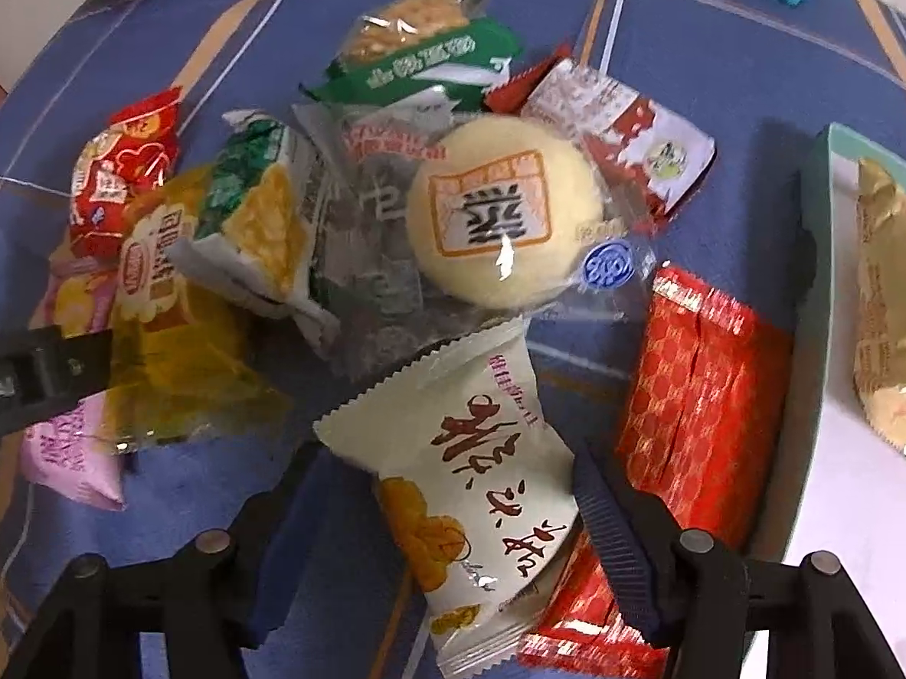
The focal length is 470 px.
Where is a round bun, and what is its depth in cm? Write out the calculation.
Pixel: (498, 215)
Edges: (417, 170), (582, 253)
Size in pixels = √((582 − 417)² + (253 − 170)²) = 185 px
Actual size ≈ 4.6 cm
Distance from the camera = focal length × actual size ÷ size in pixels = 470 × 4.6 ÷ 185 = 11.7 cm
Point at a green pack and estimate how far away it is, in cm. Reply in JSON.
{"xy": [469, 60], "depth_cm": 14.0}
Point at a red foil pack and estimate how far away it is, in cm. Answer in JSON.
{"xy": [128, 160], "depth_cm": 16.3}
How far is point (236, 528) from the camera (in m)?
0.075
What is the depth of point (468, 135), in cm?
11.8
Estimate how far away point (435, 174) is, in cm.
11.4
